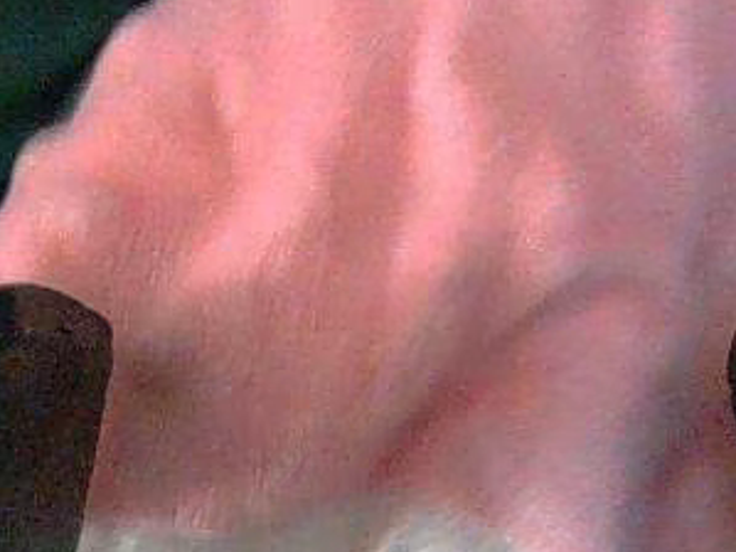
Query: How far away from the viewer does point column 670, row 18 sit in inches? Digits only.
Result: 4.7
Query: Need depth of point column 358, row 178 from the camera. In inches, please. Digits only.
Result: 4.4
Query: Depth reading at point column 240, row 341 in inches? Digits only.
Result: 4.1
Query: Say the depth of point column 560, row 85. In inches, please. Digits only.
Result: 4.6
